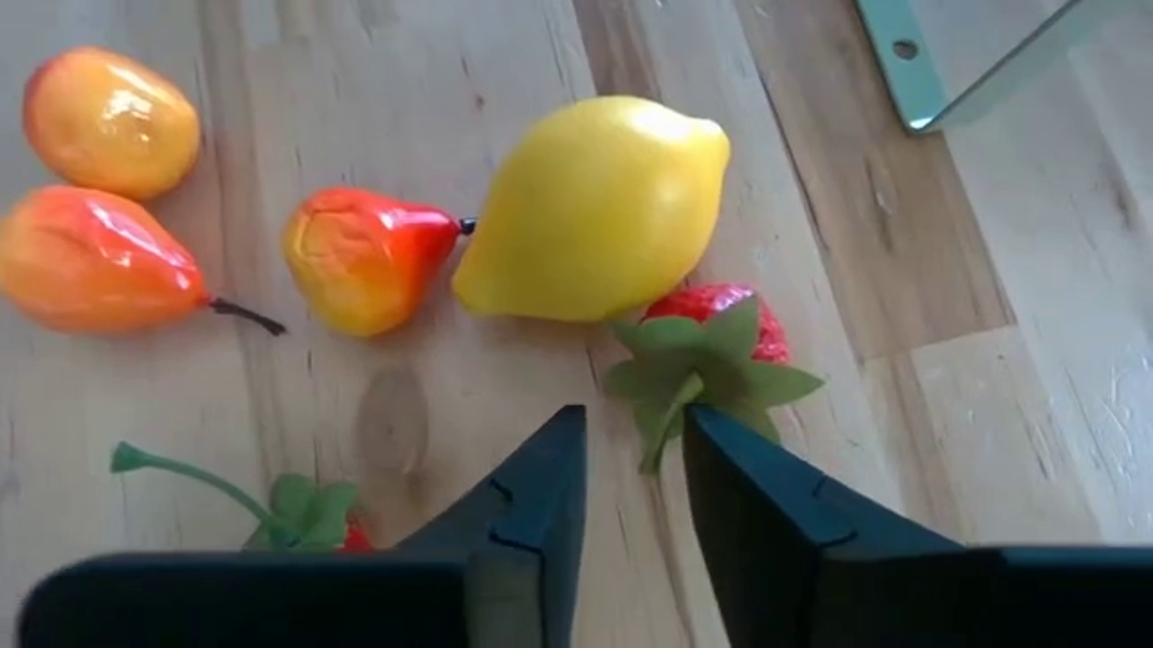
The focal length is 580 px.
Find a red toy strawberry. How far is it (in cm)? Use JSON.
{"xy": [707, 344], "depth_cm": 10.8}
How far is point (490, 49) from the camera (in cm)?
15.5
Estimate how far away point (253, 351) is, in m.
0.134
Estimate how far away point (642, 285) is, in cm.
11.4
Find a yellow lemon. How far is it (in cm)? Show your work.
Position in the image: (599, 216)
Edges: (559, 320), (636, 98)
Apparent size = √((636 - 559)² + (320 - 98)²) = 235 px
Real size ≈ 4.7 cm
Distance = focal length × real size / apparent size = 580 × 4.7 / 235 = 11.6 cm
